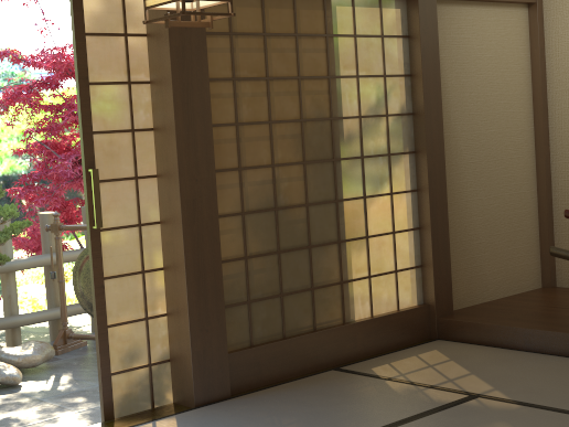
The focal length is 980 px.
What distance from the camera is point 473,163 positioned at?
6.94 metres

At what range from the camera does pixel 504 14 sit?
23.5ft

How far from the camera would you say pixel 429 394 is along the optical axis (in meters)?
5.19

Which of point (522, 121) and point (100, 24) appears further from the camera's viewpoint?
point (522, 121)

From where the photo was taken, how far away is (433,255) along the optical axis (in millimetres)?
6522

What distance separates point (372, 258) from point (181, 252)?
1.58m

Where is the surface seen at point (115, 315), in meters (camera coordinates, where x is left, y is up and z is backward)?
(0.88, -0.53, -5.02)

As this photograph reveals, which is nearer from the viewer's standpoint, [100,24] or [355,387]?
[100,24]

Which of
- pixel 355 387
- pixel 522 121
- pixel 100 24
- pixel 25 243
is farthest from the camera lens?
pixel 25 243

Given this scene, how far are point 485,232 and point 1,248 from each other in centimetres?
360

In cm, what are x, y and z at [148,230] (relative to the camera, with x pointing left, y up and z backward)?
(72, -9, -516)

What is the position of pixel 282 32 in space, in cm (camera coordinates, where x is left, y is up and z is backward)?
(1, 105, -568)

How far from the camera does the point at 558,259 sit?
295 inches

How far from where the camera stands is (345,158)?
6.05 m

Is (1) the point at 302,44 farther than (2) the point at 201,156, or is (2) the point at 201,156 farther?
(1) the point at 302,44

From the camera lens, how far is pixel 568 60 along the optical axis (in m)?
7.29

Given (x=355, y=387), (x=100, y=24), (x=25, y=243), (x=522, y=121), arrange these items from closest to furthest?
(x=100, y=24)
(x=355, y=387)
(x=522, y=121)
(x=25, y=243)

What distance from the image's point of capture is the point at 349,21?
6.07 m

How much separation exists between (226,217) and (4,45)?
258 inches

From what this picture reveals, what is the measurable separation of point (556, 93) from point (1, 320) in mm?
4443

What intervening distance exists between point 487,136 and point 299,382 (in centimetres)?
250

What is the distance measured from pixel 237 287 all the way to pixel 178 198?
0.70 m

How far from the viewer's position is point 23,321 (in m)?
7.38
